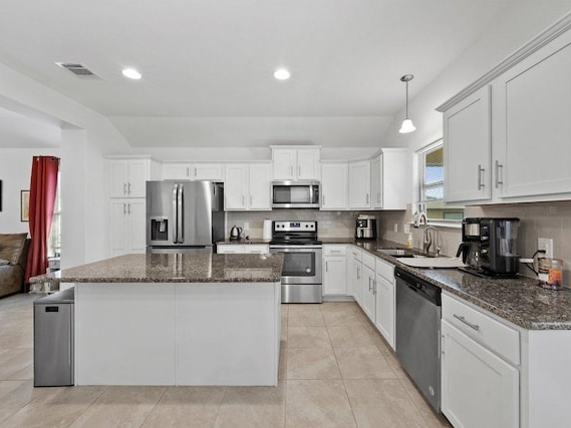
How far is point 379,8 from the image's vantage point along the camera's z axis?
2.06 meters

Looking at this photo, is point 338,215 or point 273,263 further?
point 338,215

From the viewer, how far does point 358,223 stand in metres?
4.72

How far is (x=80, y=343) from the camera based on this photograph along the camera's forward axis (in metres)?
2.19

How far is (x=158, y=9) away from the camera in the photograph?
2.11 metres

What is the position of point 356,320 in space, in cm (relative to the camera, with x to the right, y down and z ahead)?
(88, 131, 361)

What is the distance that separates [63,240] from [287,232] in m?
3.13

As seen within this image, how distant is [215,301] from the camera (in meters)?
2.17

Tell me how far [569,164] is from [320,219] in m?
3.74

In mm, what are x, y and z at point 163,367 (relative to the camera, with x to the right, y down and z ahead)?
(-901, 1133, 2190)

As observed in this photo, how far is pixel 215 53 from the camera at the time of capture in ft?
8.80

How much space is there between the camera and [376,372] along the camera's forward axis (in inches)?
95.5

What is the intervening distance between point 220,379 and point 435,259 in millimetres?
2013

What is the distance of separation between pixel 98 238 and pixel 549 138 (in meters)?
4.98

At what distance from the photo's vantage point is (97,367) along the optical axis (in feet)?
7.21

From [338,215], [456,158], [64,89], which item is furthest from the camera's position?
[338,215]

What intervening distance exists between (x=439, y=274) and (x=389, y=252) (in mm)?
1235

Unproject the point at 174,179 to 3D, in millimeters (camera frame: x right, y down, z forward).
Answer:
(-1735, -535, 4631)

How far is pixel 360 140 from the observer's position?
484 cm

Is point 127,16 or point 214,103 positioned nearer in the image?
point 127,16

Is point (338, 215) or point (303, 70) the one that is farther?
point (338, 215)

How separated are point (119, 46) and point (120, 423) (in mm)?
2892

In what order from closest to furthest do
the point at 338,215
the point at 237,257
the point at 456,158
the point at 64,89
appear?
1. the point at 456,158
2. the point at 237,257
3. the point at 64,89
4. the point at 338,215
